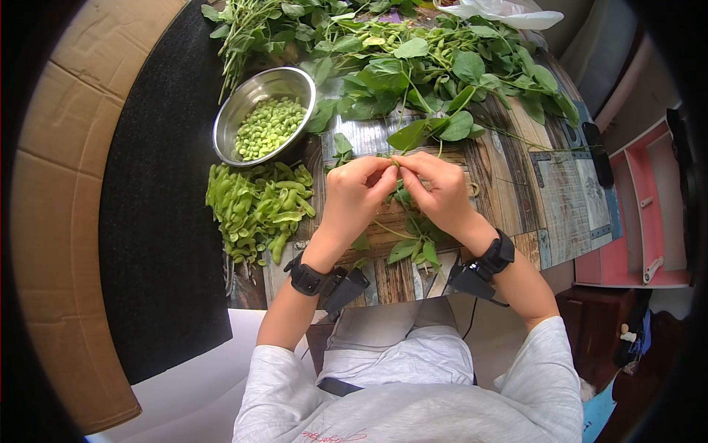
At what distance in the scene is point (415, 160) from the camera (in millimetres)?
240

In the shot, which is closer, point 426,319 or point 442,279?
point 442,279

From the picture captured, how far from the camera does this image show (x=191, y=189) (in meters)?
0.290

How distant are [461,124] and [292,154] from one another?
27.2cm

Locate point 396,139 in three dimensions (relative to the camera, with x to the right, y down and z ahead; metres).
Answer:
(0.054, -0.109, 0.294)

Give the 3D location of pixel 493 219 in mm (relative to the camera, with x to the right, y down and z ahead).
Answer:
(211, -1, 304)

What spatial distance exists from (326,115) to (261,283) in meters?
0.301

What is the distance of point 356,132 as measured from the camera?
0.355 m

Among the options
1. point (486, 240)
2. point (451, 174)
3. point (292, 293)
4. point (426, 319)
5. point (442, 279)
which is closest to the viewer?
point (451, 174)

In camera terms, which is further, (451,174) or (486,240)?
(486,240)

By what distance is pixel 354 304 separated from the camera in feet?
1.030

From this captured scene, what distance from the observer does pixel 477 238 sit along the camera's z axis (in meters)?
0.246

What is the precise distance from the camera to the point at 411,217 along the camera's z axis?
31.2cm

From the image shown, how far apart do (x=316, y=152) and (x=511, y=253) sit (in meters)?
0.324

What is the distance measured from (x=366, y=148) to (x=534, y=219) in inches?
12.05

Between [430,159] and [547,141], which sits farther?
[547,141]

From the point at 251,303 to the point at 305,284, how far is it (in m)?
0.159

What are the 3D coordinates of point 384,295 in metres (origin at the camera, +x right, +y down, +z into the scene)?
(0.039, 0.107, 0.309)

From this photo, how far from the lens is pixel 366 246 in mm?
310

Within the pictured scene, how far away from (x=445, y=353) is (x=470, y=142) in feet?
1.264

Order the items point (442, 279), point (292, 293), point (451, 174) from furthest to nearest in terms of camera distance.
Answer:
point (442, 279)
point (292, 293)
point (451, 174)

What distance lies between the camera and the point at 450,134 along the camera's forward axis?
0.298 m

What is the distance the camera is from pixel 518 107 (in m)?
0.320
